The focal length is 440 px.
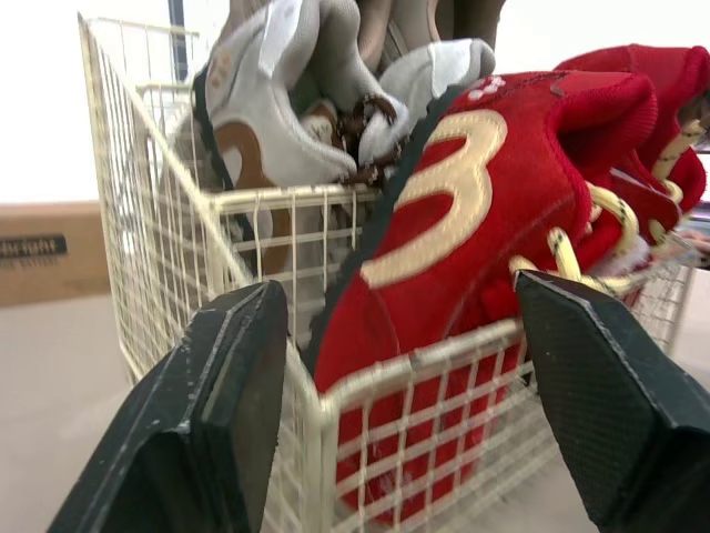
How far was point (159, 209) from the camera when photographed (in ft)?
0.568

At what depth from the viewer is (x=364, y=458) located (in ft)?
0.400

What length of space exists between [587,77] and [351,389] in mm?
119

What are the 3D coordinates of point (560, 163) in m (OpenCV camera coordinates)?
(0.054, -0.027, 0.117)

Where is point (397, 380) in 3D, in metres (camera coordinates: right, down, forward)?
(0.010, 0.029, 0.111)

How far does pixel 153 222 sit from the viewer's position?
18.0cm

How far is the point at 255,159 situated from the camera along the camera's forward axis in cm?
16.6

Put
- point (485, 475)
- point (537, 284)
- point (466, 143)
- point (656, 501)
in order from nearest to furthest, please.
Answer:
point (656, 501) → point (537, 284) → point (466, 143) → point (485, 475)

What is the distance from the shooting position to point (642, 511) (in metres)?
0.062

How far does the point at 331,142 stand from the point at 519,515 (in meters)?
0.176

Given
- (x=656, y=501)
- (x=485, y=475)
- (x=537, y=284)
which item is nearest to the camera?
(x=656, y=501)

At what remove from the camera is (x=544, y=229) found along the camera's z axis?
116 mm

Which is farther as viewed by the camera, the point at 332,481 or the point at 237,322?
the point at 332,481

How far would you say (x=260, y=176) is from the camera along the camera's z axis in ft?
0.550

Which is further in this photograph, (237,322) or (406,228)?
(406,228)

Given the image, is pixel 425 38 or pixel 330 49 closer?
pixel 330 49

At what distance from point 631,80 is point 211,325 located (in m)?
0.141

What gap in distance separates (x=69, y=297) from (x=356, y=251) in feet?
1.250

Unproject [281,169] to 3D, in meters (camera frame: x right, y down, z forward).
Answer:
(-0.028, -0.036, 0.164)

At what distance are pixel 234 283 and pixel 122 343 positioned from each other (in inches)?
7.88

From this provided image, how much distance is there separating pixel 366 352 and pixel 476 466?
0.252ft

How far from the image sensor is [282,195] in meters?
0.162

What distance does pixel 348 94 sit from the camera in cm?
18.1
